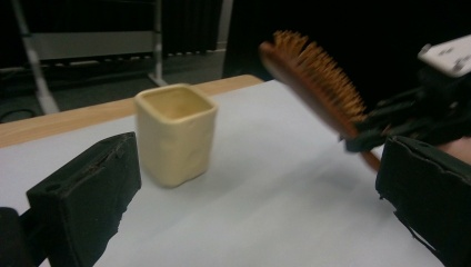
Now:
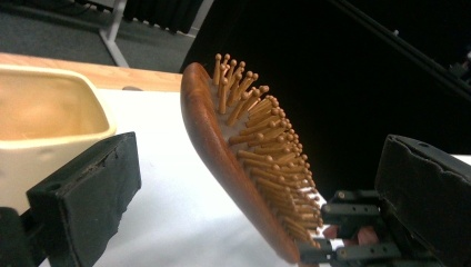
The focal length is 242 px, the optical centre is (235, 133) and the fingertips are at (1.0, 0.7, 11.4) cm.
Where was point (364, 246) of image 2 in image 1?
[405, 124]
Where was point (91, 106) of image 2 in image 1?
[196, 100]
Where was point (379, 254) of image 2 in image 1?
[416, 125]
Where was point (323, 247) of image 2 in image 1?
[377, 132]
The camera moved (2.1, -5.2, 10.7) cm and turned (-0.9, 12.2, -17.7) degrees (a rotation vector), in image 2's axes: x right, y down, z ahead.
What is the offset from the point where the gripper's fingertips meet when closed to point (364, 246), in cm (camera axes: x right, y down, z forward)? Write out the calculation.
Same point in image 1: (405, 124)
Lens distortion: small
With the camera's turn undone = (405, 124) rotated by (0.9, -12.2, 17.7) degrees = (334, 160)
Shift in y = 160 - 246 = -86 px
Pixels from centre = 160 - 133 = 27 px
Depth = (focal length × move down - pixels from centre × move ahead) / shift = (242 × (-5.2) - 27 × 10.7) / (-86) = (-1258.4 - 288.9) / (-86) = -1547.3 / (-86) = 18.0 cm
Right of the camera = (x - centre x) × depth / focal length = (364 - 235) × 18.0 / 242 = 9.6 cm
Down from the camera = (y - centre y) × depth / focal length = (246 - 133) × 18.0 / 242 = 8.4 cm
From the fingertips = (right, down, depth) - fingertips = (9.6, 8.4, 18.0) - (1.0, 0.7, 11.4) = (8.6, 7.7, 6.6) cm
Between the fingers? no
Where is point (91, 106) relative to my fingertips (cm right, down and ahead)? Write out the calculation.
Same point in image 1: (196, 100)
Lens distortion: small
With the camera's turn undone = (196, 100) rotated by (0.9, -12.2, 17.7) degrees = (155, 75)
Shift in x = 155 - 91 = 64 px
Pixels from centre = 155 - 235 = -80 px
Depth = (focal length × move right - pixels from centre × move ahead) / shift = (242 × 2.1 - (-80) × 10.7) / 64 = (508.2 - (-856)) / 64 = 1364.2 / 64 = 21.3 cm
Right of the camera = (x - centre x) × depth / focal length = (91 - 235) × 21.3 / 242 = -12.7 cm
Down from the camera = (y - centre y) × depth / focal length = (106 - 133) × 21.3 / 242 = -2.4 cm
From the fingertips = (right, down, depth) - fingertips = (-12.7, -2.4, 21.3) - (1.0, 0.7, 11.4) = (-13.7, -3.1, 9.9) cm
Between the fingers? no
